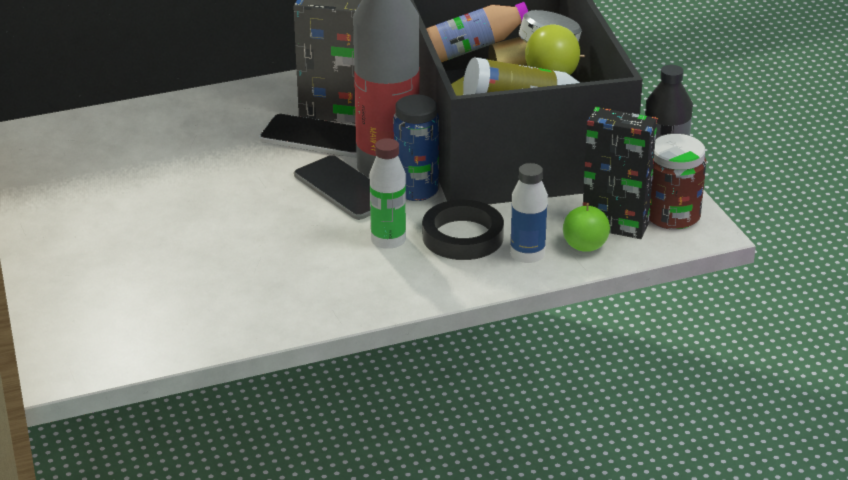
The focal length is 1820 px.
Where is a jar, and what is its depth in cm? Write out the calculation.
Pixel: (677, 181)
Edge pixels: (674, 229), (682, 134)
Apparent span = √((682 − 674)² + (229 − 134)²) = 95 px
Actual span ≈ 12.7 cm
Depth = focal length × actual span ÷ apparent span = 1820 × 12.7 ÷ 95 = 243.3 cm
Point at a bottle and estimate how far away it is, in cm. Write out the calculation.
Pixel: (475, 30)
Edge pixels: (434, 45), (527, 11)
Apparent span = √((527 − 434)² + (45 − 11)²) = 99 px
Actual span ≈ 14.5 cm
Depth = focal length × actual span ÷ apparent span = 1820 × 14.5 ÷ 99 = 266.6 cm
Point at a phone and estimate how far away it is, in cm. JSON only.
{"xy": [338, 185], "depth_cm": 249.2}
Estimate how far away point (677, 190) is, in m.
2.374
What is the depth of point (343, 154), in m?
2.568
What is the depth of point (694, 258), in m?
2.362
